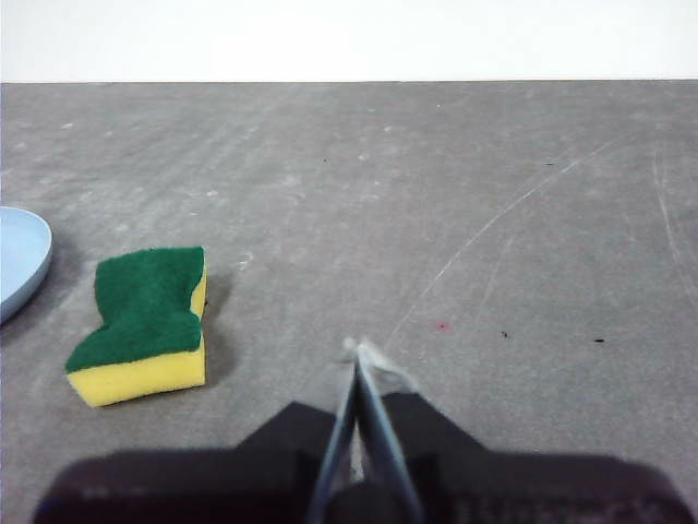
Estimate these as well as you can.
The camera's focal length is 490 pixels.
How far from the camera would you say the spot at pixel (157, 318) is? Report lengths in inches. 11
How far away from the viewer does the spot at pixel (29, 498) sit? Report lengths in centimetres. 23
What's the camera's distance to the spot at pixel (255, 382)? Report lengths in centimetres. 28
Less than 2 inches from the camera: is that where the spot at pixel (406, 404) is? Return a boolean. False
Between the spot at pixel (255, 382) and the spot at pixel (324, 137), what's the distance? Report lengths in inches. 14
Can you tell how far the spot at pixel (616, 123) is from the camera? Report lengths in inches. 22
